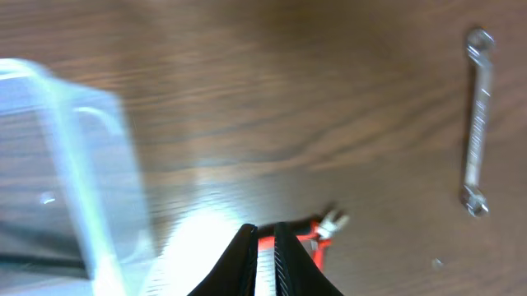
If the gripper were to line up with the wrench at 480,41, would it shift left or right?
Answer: right
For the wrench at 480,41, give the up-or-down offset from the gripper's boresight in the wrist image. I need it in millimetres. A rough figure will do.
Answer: up: 59
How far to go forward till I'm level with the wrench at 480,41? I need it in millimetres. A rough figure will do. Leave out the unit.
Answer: 182
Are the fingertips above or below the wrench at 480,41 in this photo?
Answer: below
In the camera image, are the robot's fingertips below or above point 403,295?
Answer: above
